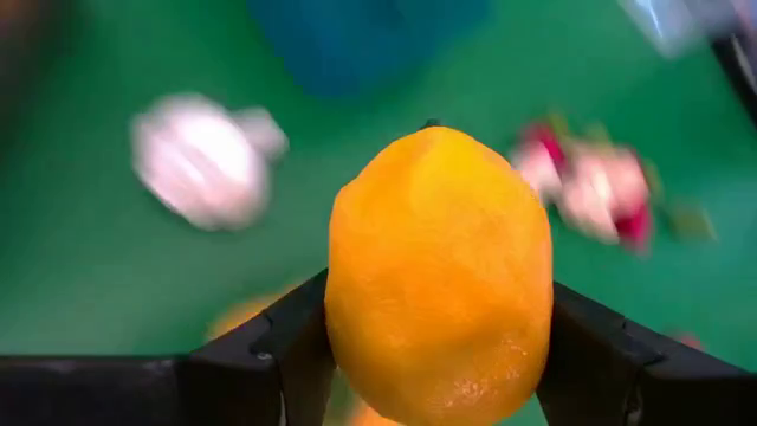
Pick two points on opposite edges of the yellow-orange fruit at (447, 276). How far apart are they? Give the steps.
Real span ~ 4.5 cm
Opposite edges: (328, 276), (551, 276)
Span in pixels = 551 - 328 = 223 px
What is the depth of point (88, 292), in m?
0.180
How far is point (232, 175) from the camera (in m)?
0.179
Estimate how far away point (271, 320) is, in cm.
7.1
